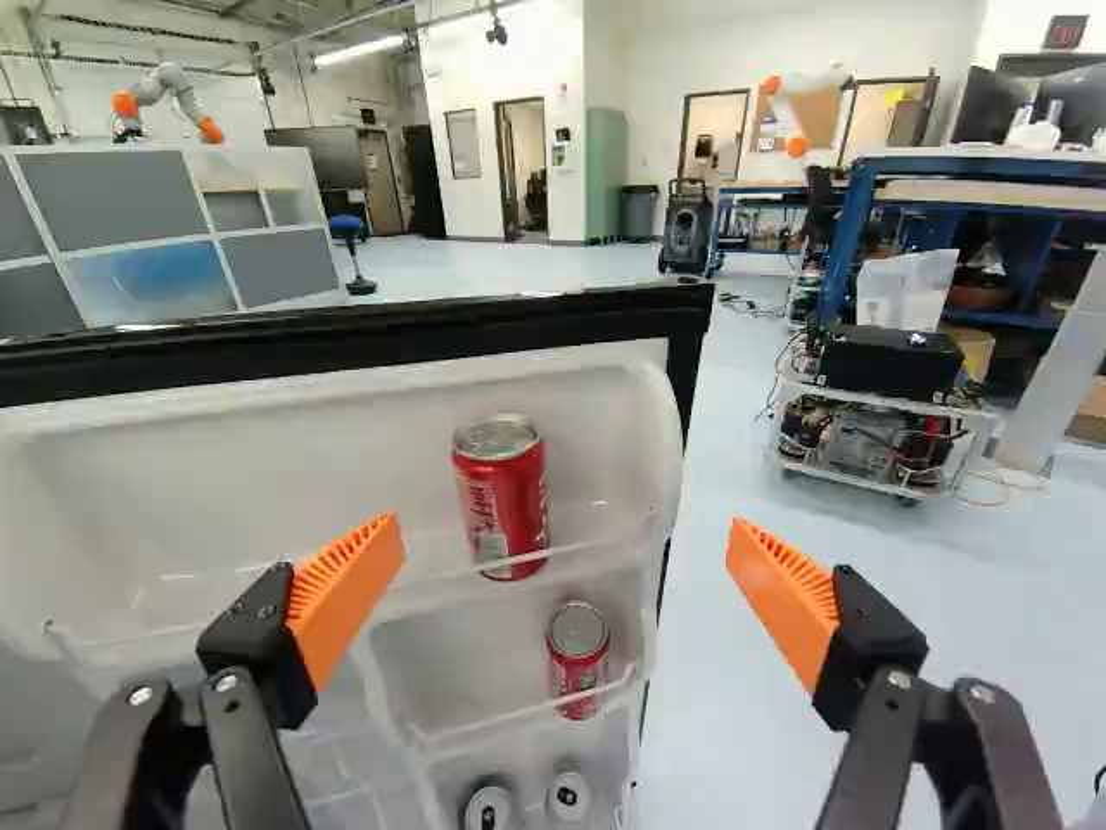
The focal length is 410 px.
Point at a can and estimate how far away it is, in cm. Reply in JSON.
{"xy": [502, 448], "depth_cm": 24.4}
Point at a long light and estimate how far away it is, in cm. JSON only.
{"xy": [355, 52], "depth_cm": 658.9}
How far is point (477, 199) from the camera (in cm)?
754.2
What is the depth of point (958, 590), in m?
1.03
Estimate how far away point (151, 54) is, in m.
5.50
